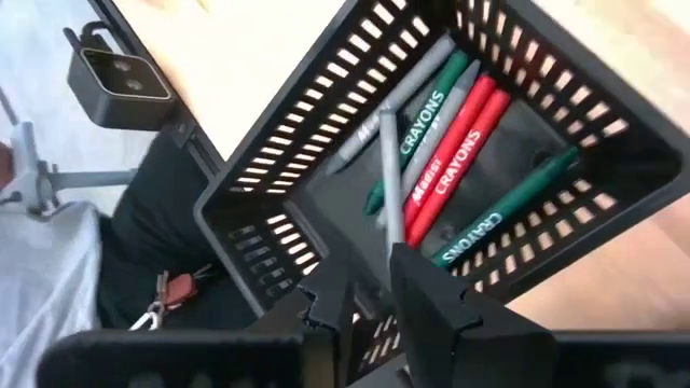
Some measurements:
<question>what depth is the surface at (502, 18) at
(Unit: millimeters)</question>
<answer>around 112 millimeters</answer>
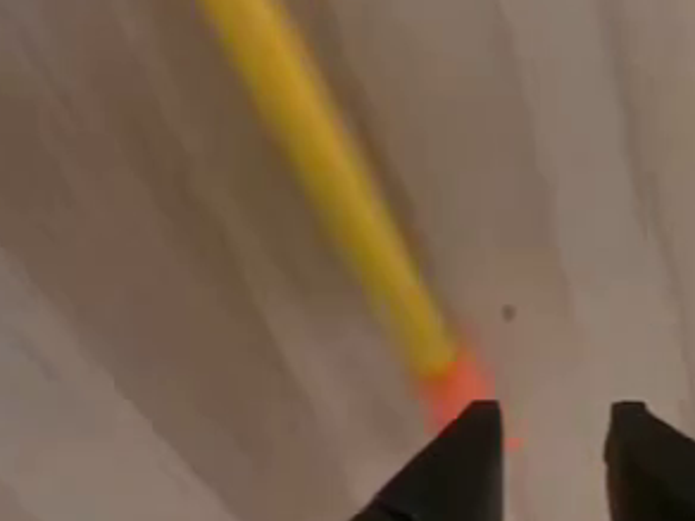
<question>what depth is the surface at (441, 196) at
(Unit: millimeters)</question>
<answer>around 115 millimeters</answer>
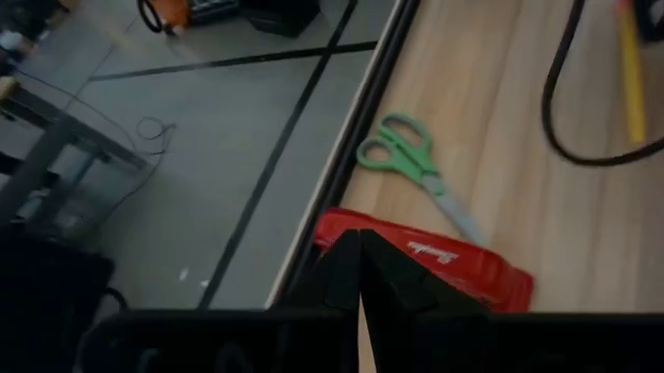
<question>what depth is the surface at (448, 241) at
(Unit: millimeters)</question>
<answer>around 236 millimeters</answer>
